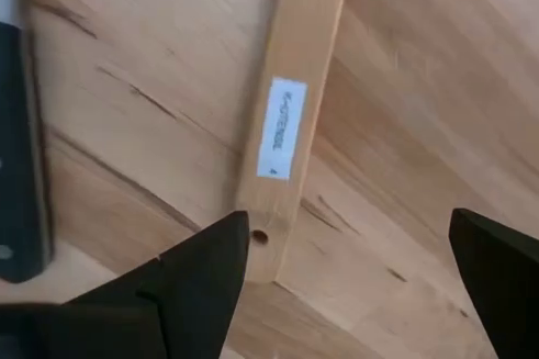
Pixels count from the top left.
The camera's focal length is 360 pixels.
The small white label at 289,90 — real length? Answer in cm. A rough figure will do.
4 cm.

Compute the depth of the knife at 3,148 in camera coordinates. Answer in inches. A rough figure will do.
5 in.

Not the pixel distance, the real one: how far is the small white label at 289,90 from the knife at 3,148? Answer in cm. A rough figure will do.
10 cm.

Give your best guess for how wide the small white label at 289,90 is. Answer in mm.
13 mm.

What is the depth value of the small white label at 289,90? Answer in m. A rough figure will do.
0.13 m.

